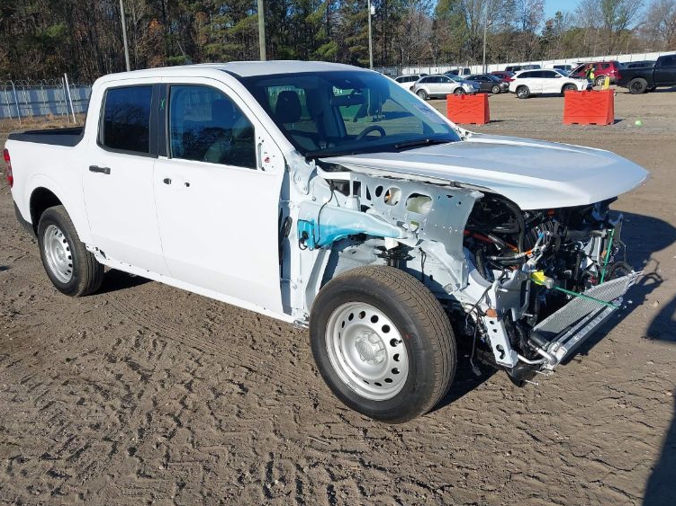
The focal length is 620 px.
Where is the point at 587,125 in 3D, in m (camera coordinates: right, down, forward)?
(7.83, -4.01, 19.67)

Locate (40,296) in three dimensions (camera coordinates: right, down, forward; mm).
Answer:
(-2984, 432, 6089)

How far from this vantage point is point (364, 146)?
440 cm

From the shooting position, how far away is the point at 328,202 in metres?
3.73

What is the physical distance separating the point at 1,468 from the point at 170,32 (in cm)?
6587

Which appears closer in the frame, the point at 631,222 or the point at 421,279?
the point at 421,279

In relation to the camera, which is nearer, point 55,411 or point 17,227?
point 55,411

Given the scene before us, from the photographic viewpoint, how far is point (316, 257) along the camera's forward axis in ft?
12.7

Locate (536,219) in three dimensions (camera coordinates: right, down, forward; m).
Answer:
(1.22, -0.20, 3.81)

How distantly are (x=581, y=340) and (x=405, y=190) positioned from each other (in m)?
1.36

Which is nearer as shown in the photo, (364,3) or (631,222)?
(631,222)

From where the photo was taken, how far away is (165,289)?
242 inches

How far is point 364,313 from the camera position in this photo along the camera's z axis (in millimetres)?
3639

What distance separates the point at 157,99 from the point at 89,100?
112 centimetres

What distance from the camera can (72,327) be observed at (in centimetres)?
529

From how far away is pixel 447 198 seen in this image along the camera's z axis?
3.37 metres

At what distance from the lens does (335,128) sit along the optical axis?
4469 mm

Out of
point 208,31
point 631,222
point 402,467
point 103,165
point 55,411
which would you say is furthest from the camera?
point 208,31

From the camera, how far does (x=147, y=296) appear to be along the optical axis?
5991mm

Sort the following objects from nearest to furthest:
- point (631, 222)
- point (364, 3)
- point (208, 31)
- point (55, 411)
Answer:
point (55, 411), point (631, 222), point (208, 31), point (364, 3)

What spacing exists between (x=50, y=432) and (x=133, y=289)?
262cm

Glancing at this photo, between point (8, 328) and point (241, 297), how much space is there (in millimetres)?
2418

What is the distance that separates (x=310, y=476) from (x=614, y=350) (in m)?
2.56
